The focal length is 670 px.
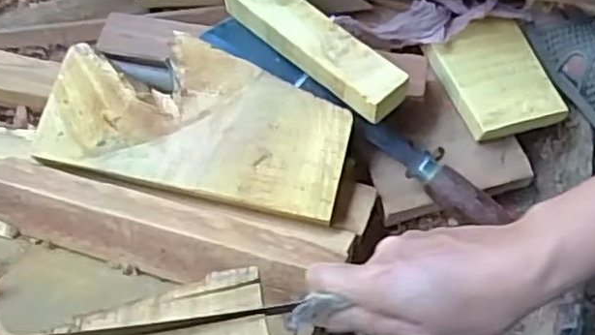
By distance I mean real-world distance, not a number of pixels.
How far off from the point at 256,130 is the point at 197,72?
0.071 m

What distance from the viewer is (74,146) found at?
542 mm

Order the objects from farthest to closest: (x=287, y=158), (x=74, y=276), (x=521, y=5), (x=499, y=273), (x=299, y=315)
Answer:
1. (x=521, y=5)
2. (x=287, y=158)
3. (x=74, y=276)
4. (x=299, y=315)
5. (x=499, y=273)

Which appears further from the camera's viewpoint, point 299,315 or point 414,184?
point 414,184

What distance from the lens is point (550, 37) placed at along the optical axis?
2.024ft

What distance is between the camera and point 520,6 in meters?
0.619

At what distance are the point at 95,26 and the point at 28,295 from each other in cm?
29.4

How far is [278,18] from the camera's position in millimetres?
561

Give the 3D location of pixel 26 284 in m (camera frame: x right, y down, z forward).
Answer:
(-0.181, 0.078, 0.461)

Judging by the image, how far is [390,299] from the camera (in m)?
0.366

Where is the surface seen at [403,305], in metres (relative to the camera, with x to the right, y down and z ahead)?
(0.057, 0.074, 0.361)

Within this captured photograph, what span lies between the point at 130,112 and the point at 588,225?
1.190 feet

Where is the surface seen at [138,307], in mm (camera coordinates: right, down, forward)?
(-89, 79, 385)

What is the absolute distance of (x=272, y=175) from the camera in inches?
20.82

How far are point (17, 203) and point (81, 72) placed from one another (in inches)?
4.78

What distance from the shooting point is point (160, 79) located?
595mm

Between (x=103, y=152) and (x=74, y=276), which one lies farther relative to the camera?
(x=103, y=152)

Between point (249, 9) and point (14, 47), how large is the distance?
24.3 cm

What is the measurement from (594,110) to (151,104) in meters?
0.399

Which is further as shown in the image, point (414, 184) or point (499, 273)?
point (414, 184)

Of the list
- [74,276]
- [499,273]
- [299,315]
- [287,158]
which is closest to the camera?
[499,273]

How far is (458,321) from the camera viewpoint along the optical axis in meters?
0.357

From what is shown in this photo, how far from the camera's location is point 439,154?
1.876 feet
